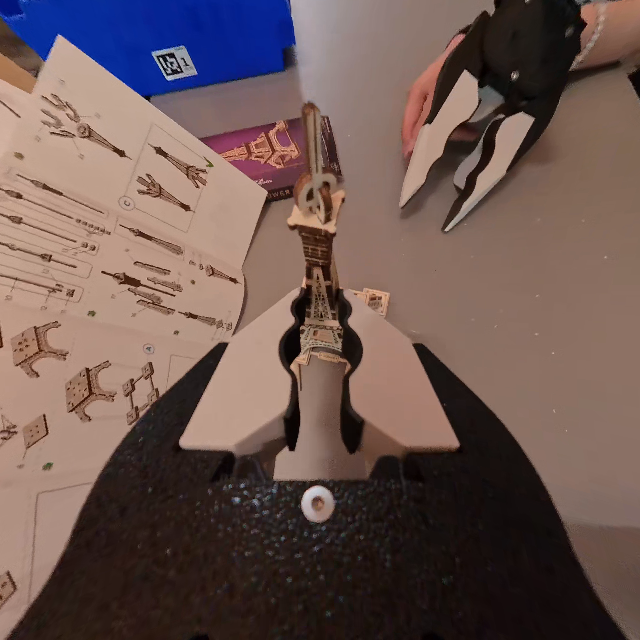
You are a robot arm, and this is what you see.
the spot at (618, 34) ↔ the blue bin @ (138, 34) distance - 50.6 cm
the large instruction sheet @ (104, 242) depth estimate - 18.1 cm
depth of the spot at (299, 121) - 30.5 cm
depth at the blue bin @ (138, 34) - 29.6 cm
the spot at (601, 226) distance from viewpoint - 26.0 cm
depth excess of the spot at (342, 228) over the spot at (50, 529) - 15.2 cm
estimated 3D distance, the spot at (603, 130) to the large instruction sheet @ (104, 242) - 49.0 cm
